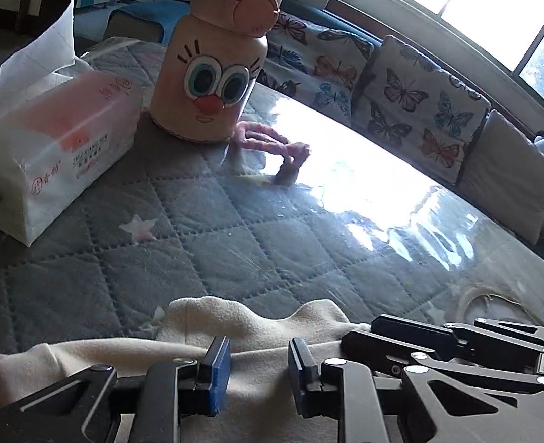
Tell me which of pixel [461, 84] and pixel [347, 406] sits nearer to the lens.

Pixel [347, 406]

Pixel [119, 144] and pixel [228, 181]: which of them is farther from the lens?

Pixel [228, 181]

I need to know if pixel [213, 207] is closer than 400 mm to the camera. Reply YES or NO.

YES

